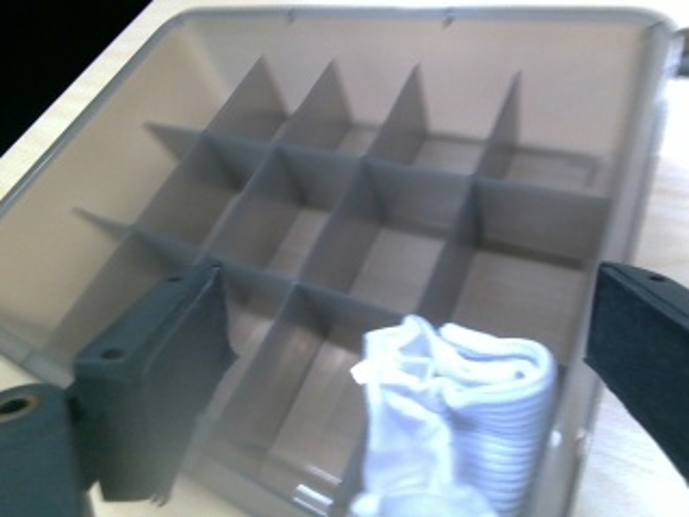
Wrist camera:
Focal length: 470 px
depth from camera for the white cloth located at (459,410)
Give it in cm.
About 15.3 centimetres

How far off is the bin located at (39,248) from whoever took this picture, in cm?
About 29.0 centimetres

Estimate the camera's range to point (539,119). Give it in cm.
About 24.8 centimetres

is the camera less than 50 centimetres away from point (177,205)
Yes

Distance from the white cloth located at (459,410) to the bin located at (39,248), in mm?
About 267 millimetres

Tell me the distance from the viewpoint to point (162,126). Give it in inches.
About 12.3 inches

